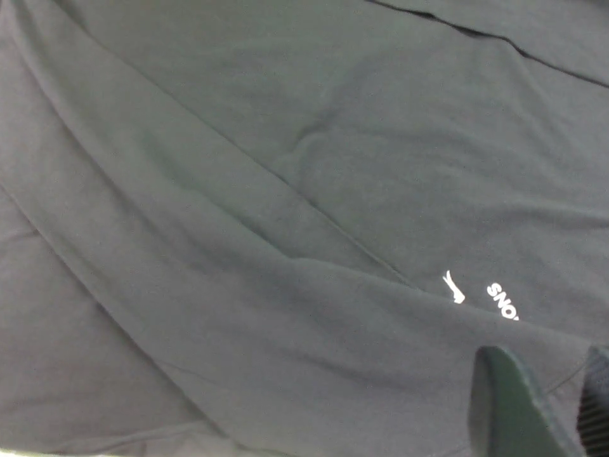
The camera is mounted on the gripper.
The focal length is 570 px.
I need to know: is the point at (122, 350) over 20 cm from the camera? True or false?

true

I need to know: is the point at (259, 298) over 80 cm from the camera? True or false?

false

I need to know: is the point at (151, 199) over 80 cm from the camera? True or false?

false

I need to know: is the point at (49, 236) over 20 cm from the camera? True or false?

true

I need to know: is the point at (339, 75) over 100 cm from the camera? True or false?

false

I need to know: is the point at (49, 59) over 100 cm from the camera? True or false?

false

